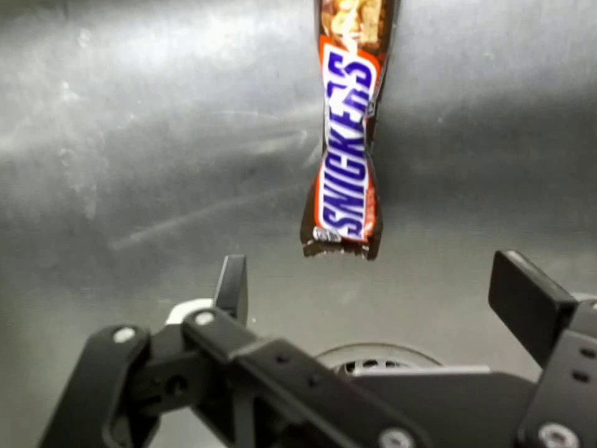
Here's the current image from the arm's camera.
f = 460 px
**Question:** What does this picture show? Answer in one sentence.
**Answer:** An open black gripper is in front of a Snickers bar lying in a metal sink.

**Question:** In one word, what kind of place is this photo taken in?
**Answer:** Sink

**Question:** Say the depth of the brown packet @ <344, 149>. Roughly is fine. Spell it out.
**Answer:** seven inches

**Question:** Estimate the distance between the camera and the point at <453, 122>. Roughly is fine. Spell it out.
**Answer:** eight inches

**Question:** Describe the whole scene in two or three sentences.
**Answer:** A Snickers bar in a brown wrapper lies on the grey metal bottom of a sink, with its end running off the top of the picture. A black gripper with two open jaws reaches in from the bottom. Part of a round drain shows behind the gripper, and something white is partly hidden by the left jaw.

